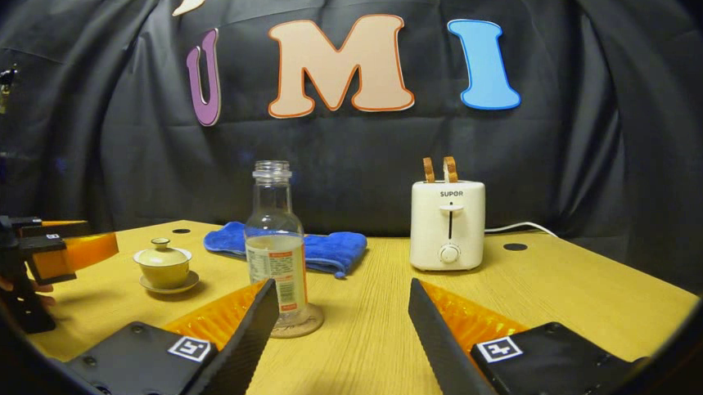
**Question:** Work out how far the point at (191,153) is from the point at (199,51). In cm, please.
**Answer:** About 41.0 centimeters, straight-line.

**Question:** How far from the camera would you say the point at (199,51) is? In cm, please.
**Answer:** About 65.4 centimeters from the camera.

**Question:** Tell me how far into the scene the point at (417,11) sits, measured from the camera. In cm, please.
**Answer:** Approximately 55.0 centimeters.

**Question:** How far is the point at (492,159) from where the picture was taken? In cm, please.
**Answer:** Close to 59.7 centimeters.

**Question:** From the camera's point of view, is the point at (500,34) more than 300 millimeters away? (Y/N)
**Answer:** Y

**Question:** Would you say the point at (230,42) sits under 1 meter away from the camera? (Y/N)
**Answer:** Y

